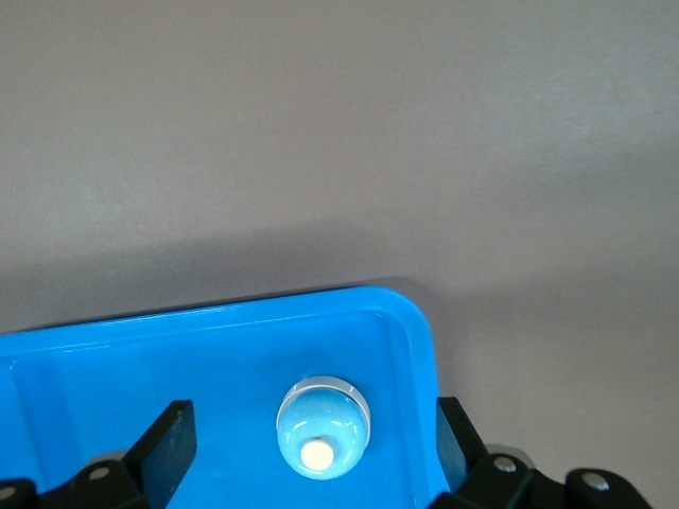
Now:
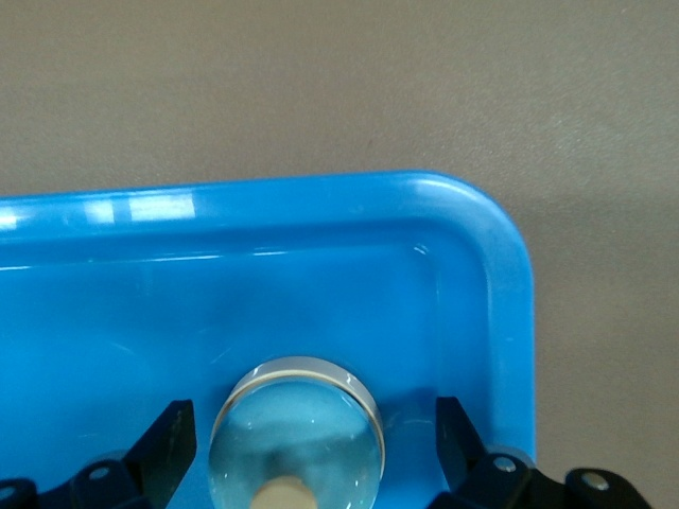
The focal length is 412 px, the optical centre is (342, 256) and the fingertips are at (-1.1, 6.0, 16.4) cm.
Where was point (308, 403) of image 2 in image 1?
[326, 402]
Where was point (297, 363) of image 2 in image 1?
[318, 380]
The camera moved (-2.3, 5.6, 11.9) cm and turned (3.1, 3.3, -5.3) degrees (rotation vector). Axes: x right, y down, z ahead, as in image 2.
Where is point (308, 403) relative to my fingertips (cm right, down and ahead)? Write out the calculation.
Same point in image 1: (326, 402)
Lens distortion: small
With the camera's turn undone = (326, 402) rotated by (-3.1, -3.3, 5.3) degrees = (287, 425)
Parallax in y = 425 - 403 = 22 px
Pixels from centre = 425 - 256 = 169 px
Depth = (focal length * move down - pixels from centre * move ahead) / parallax = (412 * 5.6 - 169 * 11.9) / 22 = (2307.2 - 2011.1) / 22 = 296.1 / 22 = 13.5 cm
Right of the camera = (x - centre x) * depth / focal length = (308 - 342) * 13.5 / 412 = -1.1 cm
Down from the camera = (y - centre y) * depth / focal length = (403 - 256) * 13.5 / 412 = 4.8 cm
Offset = (right, down, depth) - fingertips = (-1.1, 4.8, 13.5) - (-1.1, 6.0, 16.4) = (0.0, -1.2, -2.9) cm
Is that point where the fingertips would close? maybe
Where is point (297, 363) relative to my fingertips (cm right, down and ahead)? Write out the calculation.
Same point in image 1: (318, 380)
Lens distortion: small
With the camera's turn undone = (318, 380) rotated by (-3.1, -3.3, 5.3) degrees = (281, 402)
Parallax in y = 402 - 363 = 39 px
Pixels from centre = 402 - 256 = 146 px
Depth = (focal length * move down - pixels from centre * move ahead) / parallax = (412 * 5.6 - 146 * 11.9) / 39 = (2307.2 - 1737.4) / 39 = 569.8 / 39 = 14.6 cm
Right of the camera = (x - centre x) * depth / focal length = (297 - 342) * 14.6 / 412 = -1.6 cm
Down from the camera = (y - centre y) * depth / focal length = (363 - 256) * 14.6 / 412 = 3.8 cm
Offset = (right, down, depth) - fingertips = (-1.6, 3.8, 14.6) - (-1.1, 6.0, 16.4) = (-0.5, -2.2, -1.8) cm
Is that point where the fingertips would close? no
